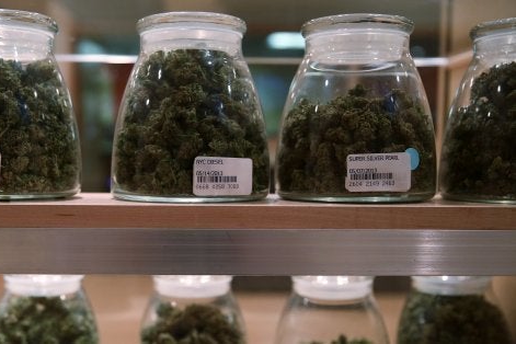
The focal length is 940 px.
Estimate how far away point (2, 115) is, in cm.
80.7
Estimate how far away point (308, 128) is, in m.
0.83
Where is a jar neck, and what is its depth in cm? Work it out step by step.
Pixel: (357, 46)
Endpoints: (306, 47), (408, 46)
Apparent size = √((408 - 306)² + (47 - 46)²) = 102 px
Physical size ≈ 9.3 cm
Distance = focal length · physical size / apparent size = 940 · 9.3 / 102 = 85.7 cm
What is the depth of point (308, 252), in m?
0.76
